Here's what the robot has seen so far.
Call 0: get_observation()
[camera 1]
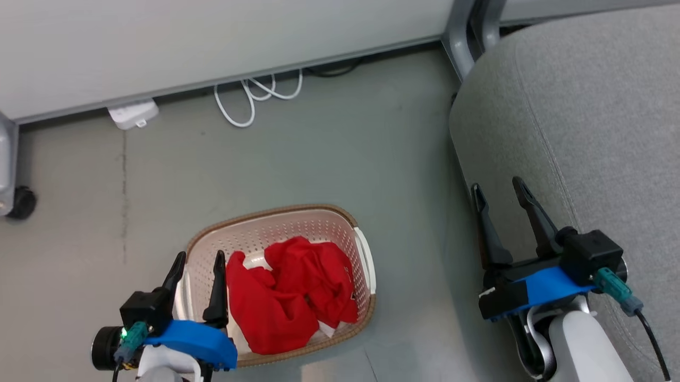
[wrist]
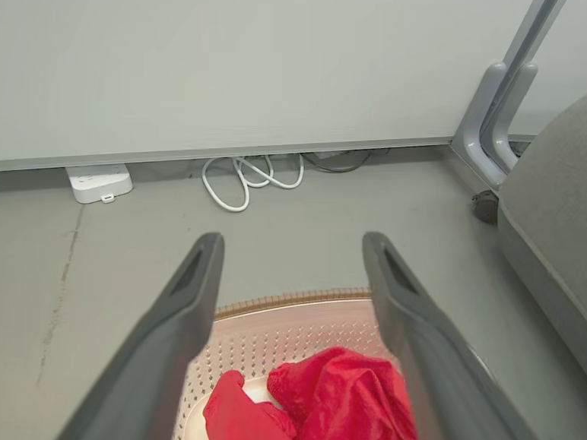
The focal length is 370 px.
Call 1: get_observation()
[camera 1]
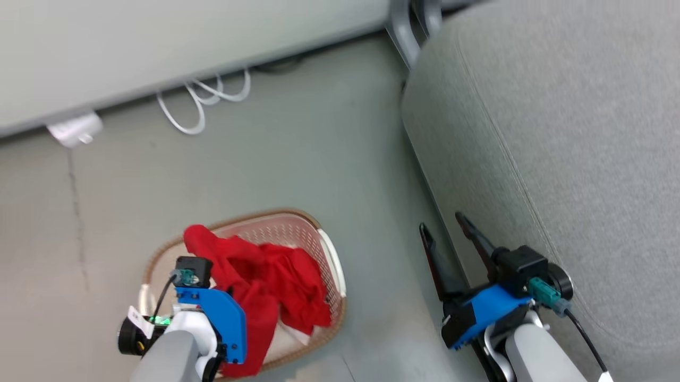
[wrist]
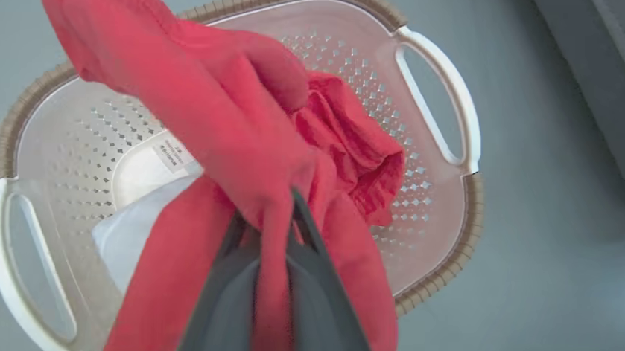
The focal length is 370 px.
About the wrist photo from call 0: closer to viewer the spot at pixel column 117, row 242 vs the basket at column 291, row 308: basket at column 291, row 308
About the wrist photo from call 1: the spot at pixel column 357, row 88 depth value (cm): 31.3
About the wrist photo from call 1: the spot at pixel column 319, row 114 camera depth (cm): 26.9
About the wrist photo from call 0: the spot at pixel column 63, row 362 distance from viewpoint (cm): 45.3
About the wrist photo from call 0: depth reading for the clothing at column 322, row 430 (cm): 34.4
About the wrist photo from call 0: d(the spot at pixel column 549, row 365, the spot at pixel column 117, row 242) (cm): 67.3
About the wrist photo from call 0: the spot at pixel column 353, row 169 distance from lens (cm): 78.5
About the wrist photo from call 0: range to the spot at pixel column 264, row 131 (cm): 64.8
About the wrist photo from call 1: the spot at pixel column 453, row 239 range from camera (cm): 25.3
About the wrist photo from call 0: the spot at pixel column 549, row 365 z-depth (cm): 51.6
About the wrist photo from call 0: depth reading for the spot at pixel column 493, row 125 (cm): 75.9
